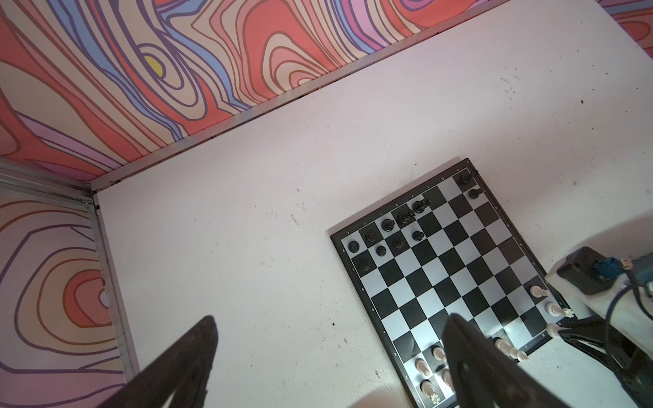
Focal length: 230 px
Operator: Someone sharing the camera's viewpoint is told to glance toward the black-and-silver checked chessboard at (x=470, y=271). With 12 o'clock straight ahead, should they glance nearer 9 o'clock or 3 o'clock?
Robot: 3 o'clock
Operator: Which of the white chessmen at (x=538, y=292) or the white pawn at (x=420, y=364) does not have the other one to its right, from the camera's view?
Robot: The white chessmen
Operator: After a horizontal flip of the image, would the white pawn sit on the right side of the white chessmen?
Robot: Yes
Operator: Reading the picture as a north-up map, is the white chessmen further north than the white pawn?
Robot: Yes
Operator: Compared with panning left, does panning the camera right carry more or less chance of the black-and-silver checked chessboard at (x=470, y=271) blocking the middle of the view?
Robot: More
